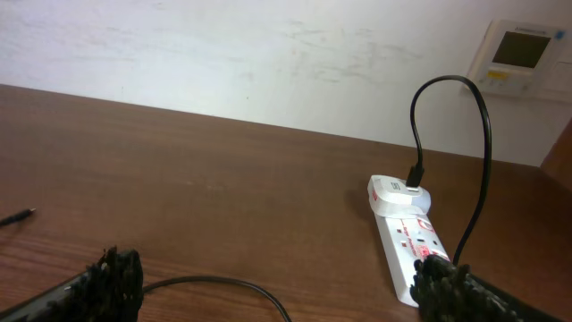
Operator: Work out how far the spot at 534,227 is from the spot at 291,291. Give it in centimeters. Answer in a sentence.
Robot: The spot at 534,227 and the spot at 291,291 sit about 40.0 centimeters from each other.
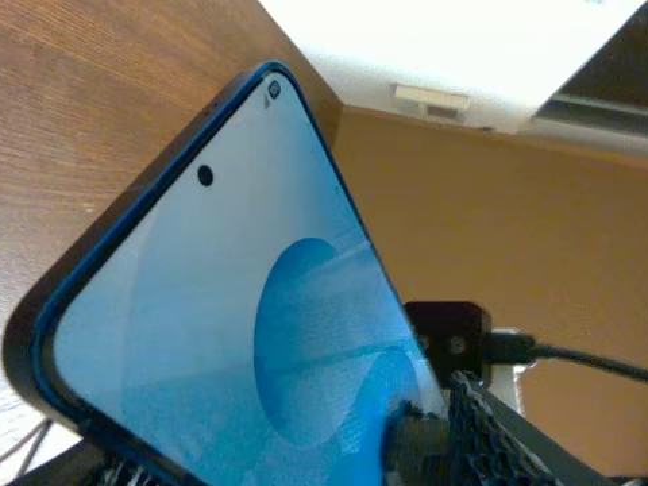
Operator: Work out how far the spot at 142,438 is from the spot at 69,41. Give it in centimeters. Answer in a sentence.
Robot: The spot at 142,438 and the spot at 69,41 sit about 31.1 centimeters from each other.
